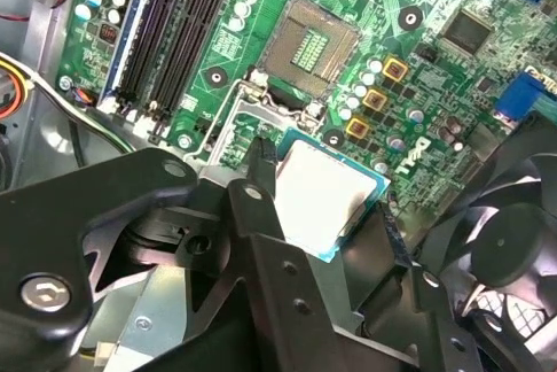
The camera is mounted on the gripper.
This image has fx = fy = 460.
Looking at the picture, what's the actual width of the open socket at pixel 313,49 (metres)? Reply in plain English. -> The width of the open socket at pixel 313,49 is 0.041 metres.
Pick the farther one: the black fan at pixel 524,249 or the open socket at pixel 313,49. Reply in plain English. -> Of the two, the black fan at pixel 524,249 and the open socket at pixel 313,49, the farther is the open socket.
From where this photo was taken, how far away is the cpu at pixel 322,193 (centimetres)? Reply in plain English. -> In this image, the depth of the cpu at pixel 322,193 is roughly 14.9 centimetres.
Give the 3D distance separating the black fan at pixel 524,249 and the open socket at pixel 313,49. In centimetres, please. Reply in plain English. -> Between the black fan at pixel 524,249 and the open socket at pixel 313,49, the distance is 14.4 centimetres.
